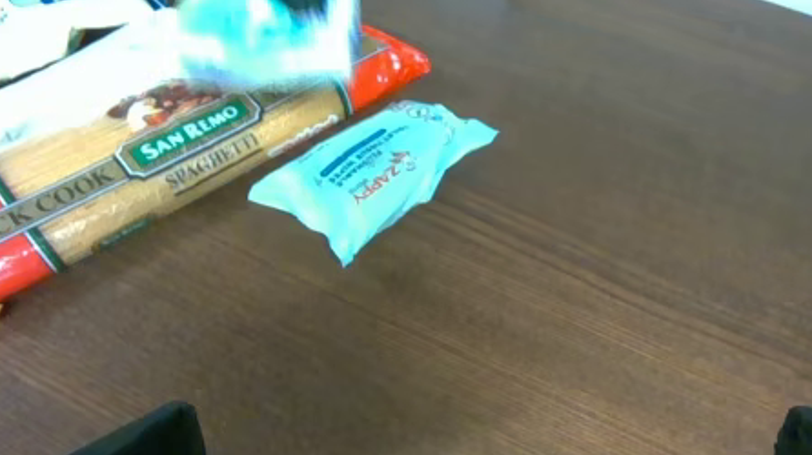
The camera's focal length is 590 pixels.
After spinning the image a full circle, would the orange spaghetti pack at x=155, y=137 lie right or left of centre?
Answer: left
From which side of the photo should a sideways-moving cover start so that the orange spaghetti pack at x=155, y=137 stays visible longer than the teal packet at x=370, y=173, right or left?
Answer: right
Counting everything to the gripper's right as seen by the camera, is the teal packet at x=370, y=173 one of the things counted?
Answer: no
